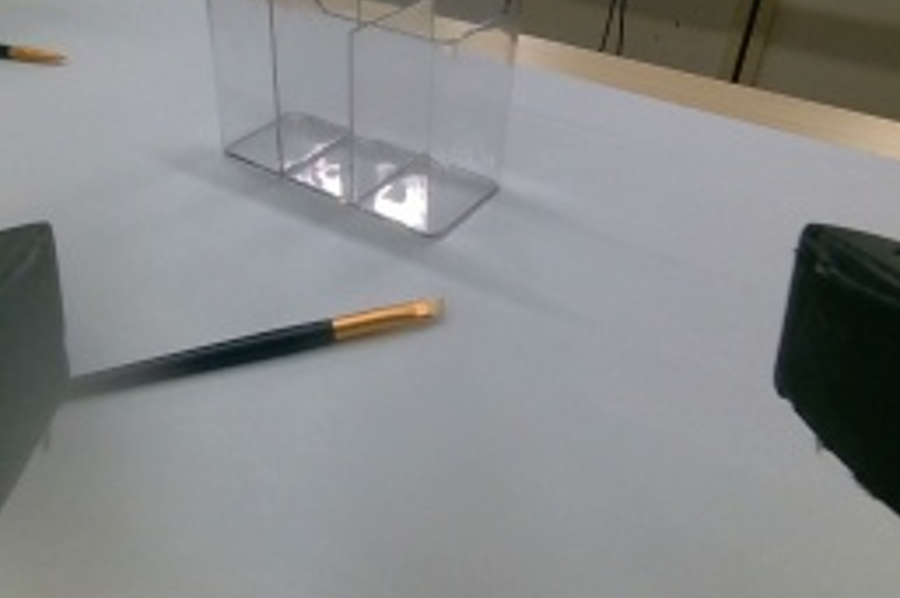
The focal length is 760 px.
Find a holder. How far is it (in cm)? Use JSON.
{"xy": [362, 75], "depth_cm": 29.3}
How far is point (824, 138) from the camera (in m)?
0.427
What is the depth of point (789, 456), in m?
0.218
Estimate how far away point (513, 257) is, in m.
0.302
